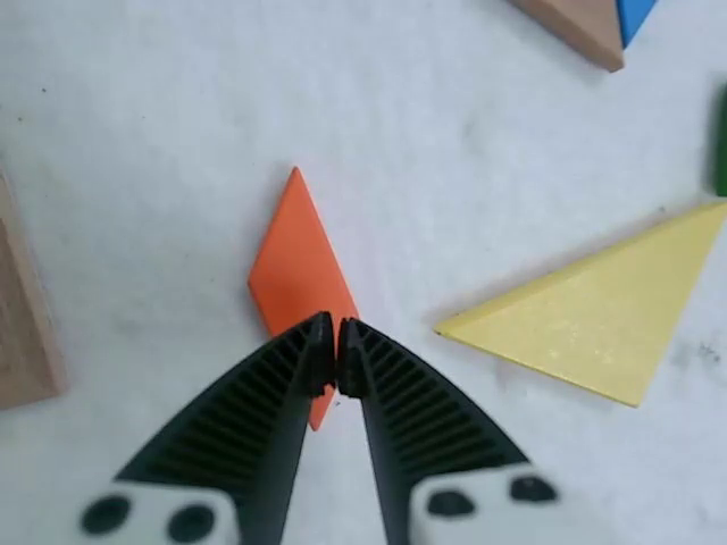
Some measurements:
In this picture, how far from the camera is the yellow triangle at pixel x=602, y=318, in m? 0.161 meters.
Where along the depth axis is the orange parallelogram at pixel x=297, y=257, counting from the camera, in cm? 15.1 centimeters.
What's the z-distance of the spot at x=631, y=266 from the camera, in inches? 6.3 inches.
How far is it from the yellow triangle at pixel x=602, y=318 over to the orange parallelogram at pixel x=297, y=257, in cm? 9.6 centimeters.
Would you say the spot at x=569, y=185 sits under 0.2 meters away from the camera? Yes.
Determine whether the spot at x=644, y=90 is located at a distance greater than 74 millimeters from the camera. Yes.
